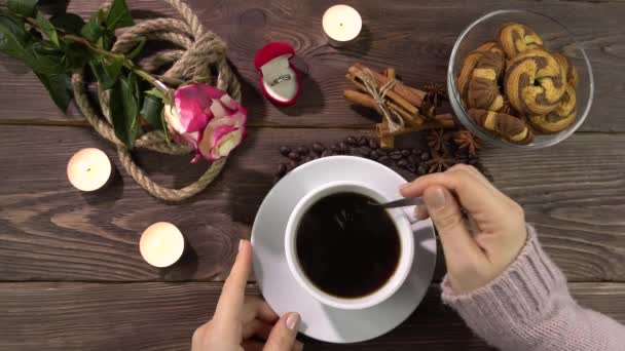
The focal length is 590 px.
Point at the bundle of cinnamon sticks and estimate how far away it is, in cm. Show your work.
Location: (394, 103)
Opposite edges: (346, 74), (451, 127)
Span in pixels = sqrt((451 - 346)**2 + (127 - 74)**2) = 118 px
Actual span ~ 10.1 cm
Depth = focal length * actual span / span in pixels = 590 * 10.1 / 118 = 50.5 cm
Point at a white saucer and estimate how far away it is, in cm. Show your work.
Location: (295, 294)
Opposite edges: (285, 177), (383, 333)
Span in pixels = sqrt((383 - 285)**2 + (333 - 177)**2) = 184 px
Actual span ~ 15.1 cm
Depth = focal length * actual span / span in pixels = 590 * 15.1 / 184 = 48.4 cm
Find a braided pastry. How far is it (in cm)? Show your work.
Location: (503, 125)
Opposite edges: (468, 111), (532, 139)
Span in pixels = sqrt((532 - 468)**2 + (139 - 111)**2) = 70 px
Actual span ~ 5.7 cm
Depth = focal length * actual span / span in pixels = 590 * 5.7 / 70 = 48.0 cm
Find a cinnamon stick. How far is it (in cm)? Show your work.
Location: (397, 88)
Opposite edges: (354, 65), (423, 100)
Span in pixels = sqrt((423 - 354)**2 + (100 - 65)**2) = 77 px
Actual span ~ 6.6 cm
Depth = focal length * actual span / span in pixels = 590 * 6.6 / 77 = 50.6 cm
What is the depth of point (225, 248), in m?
0.524
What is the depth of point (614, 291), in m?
0.532
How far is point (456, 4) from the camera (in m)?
0.546
